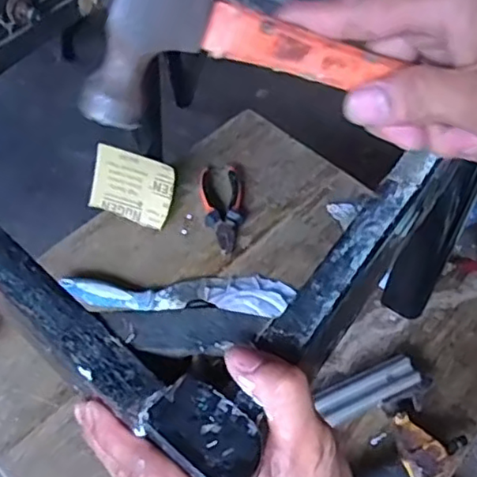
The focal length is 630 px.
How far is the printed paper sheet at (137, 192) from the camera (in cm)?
87.2
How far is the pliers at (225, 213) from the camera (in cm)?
88.9
